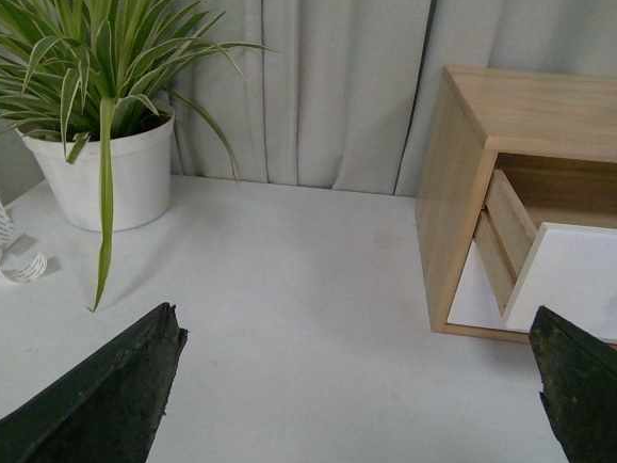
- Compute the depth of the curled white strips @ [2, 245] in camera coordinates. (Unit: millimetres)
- Depth: 510 mm.
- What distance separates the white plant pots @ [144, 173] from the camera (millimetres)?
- The white plant pots @ [144, 173] sits about 527 mm away.
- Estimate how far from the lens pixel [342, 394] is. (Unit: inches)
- 14.4 in or so.
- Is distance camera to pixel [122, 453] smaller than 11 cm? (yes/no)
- yes
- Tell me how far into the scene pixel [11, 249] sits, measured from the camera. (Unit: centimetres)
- Its depth is about 51.3 cm.
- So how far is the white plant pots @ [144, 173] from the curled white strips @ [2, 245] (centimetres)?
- Somewhere around 18.9 cm.
